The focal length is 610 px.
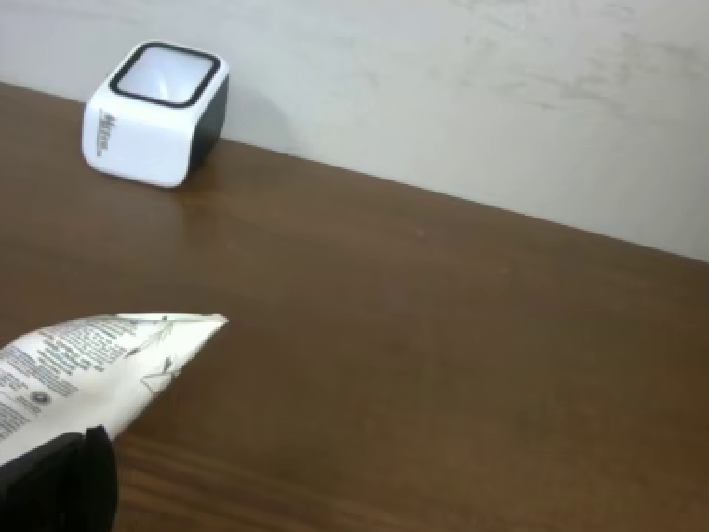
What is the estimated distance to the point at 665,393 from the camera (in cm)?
41.1

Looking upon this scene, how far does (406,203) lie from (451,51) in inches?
5.93

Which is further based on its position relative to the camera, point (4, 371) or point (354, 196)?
point (354, 196)

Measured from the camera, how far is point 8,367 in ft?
0.891

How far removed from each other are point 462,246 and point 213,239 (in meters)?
0.216

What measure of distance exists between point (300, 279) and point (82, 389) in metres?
0.192

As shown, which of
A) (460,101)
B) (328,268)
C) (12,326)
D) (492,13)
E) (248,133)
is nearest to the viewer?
(12,326)

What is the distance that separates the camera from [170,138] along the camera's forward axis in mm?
500

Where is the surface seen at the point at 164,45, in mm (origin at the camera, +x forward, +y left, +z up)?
(563, 173, 203)

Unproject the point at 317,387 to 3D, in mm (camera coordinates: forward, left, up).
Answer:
(354, 21, -70)

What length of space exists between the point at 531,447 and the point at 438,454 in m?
0.059

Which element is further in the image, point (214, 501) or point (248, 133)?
point (248, 133)

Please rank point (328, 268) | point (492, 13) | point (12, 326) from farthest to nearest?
point (492, 13), point (328, 268), point (12, 326)

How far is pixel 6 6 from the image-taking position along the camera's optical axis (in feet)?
2.020

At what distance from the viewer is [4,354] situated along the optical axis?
0.914 ft

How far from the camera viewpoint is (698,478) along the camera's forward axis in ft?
1.132

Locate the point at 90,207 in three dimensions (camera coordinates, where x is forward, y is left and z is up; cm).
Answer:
(47.8, 20.2, 4.5)

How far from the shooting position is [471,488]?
1.019 ft

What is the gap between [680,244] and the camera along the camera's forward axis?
0.615 meters

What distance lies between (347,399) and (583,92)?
38.8 centimetres

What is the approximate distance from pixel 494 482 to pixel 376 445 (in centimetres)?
6.5

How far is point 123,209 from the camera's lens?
0.485m

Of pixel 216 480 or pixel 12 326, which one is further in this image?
pixel 12 326
